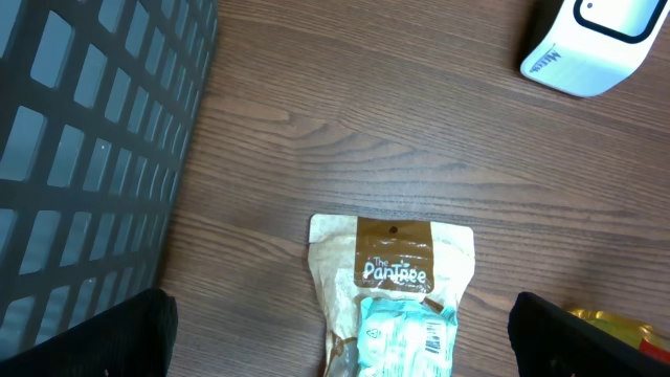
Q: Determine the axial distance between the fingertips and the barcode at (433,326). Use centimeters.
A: 12.5 cm
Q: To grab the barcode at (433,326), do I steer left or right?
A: right
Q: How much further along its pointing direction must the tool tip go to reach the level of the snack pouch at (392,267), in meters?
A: 0.165 m
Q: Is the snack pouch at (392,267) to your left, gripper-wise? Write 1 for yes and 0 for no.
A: 0
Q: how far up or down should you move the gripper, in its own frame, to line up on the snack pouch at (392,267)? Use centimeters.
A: 11.9 cm down
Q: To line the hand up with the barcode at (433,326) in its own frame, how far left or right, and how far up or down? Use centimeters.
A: 7.9 cm right, then 14.6 cm down
